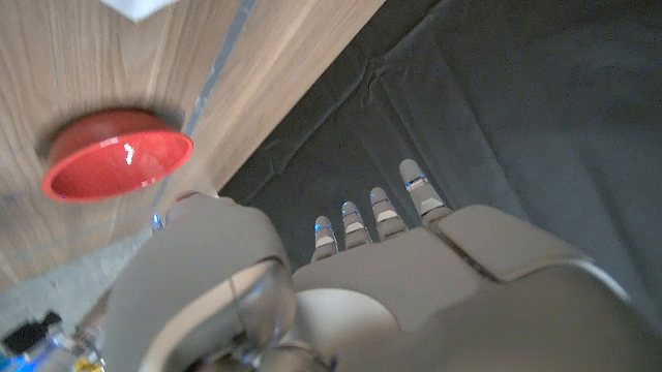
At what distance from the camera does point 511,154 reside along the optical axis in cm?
37.0

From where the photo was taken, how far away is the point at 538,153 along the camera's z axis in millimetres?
351

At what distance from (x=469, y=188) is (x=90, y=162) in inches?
23.65

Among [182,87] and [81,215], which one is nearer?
[182,87]

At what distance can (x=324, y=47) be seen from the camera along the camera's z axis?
42.4 centimetres

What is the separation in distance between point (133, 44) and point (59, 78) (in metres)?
0.069

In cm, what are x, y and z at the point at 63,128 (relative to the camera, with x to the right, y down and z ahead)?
(-29.8, -6.7, 26.2)

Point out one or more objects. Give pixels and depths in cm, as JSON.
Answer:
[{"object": "dark curtain", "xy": [517, 103], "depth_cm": 34.7}]

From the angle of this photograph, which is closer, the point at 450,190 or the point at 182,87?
the point at 182,87

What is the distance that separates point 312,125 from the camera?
57.3cm

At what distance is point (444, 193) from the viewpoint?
449 millimetres

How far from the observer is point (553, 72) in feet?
1.034

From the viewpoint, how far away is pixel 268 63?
0.374 metres

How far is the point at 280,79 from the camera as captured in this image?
436 millimetres

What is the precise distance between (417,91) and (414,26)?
9.6cm

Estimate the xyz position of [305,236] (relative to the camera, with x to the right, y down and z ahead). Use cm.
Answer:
(-6.5, 13.0, 73.8)

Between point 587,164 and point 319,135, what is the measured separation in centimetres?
46.7

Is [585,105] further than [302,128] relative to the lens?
No
